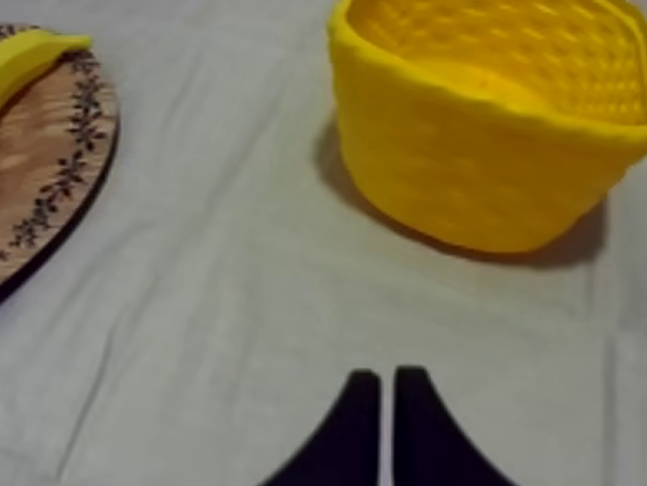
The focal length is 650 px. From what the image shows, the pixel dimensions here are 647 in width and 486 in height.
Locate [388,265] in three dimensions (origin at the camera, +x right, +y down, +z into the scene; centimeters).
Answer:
(3.4, 1.2, 34.2)

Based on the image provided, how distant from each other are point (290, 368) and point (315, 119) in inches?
7.33

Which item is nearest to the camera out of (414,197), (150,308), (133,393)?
(133,393)

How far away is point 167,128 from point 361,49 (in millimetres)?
161

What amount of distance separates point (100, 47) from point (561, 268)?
35.9 centimetres

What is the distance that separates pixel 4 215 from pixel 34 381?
0.10m

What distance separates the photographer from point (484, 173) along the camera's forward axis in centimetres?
30.1

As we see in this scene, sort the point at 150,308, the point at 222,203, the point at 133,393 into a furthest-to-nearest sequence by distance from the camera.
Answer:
the point at 222,203 → the point at 150,308 → the point at 133,393

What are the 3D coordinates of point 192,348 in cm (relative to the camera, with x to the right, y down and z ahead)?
(-6.2, 4.8, 29.4)

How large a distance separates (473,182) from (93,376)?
0.20m

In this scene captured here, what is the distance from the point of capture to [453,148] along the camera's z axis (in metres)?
0.29

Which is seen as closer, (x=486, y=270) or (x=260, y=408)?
(x=260, y=408)

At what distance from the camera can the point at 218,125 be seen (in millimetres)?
402

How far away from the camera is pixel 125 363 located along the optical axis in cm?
28.5

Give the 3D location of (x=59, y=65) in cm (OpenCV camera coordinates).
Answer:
(-18.7, -12.3, 41.4)

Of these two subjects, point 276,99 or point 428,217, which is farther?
point 276,99

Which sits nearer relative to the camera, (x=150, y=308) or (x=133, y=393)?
(x=133, y=393)

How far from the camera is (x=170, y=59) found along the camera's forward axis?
17.60 inches

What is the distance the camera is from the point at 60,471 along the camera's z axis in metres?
0.25

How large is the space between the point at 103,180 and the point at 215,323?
0.12 meters

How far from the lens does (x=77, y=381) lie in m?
0.28

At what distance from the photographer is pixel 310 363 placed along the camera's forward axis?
11.70 inches

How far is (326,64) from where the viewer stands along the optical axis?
18.23 inches
